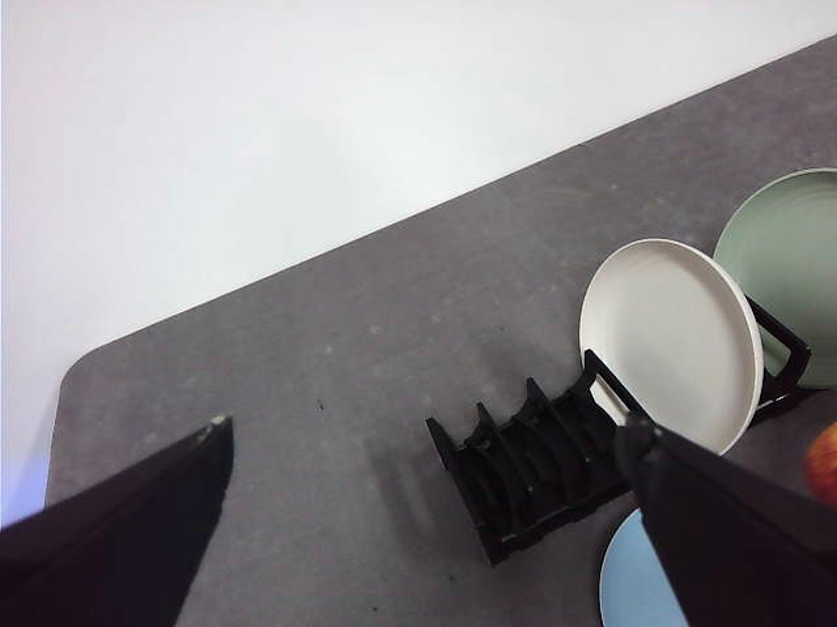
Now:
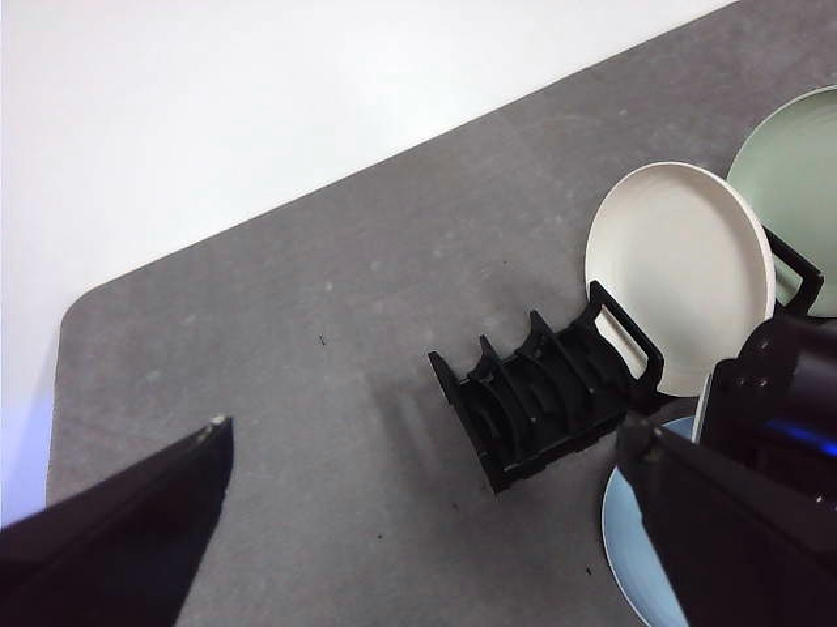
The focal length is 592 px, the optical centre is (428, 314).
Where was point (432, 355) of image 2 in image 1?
[429, 421]
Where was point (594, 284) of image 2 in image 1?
[588, 352]
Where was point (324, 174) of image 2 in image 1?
[327, 240]
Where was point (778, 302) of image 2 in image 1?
[768, 373]
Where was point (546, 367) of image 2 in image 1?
[542, 435]
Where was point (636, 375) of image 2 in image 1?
hidden
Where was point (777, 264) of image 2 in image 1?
[765, 336]
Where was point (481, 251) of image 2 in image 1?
[479, 317]
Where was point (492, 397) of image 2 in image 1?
[489, 465]
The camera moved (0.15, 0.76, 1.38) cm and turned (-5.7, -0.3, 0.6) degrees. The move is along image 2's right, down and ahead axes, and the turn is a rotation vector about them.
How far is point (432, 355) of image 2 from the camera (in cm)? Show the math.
Match in image 1: (429, 421)
Lens distortion: small
Corrected for the turn = (429, 421) rotated by (5.7, 0.3, -0.6) degrees = (433, 361)
Shift in y = 361 - 355 = 6 px, too small to triangulate
Depth by eye: about 55.8 cm
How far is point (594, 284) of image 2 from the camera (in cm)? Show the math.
Match in image 1: (588, 352)
Lens distortion: small
Corrected for the turn = (588, 352) rotated by (5.7, 0.3, -0.6) degrees = (591, 291)
Shift in y = 291 - 284 = 7 px, too small to triangulate
Depth by eye: about 56.8 cm
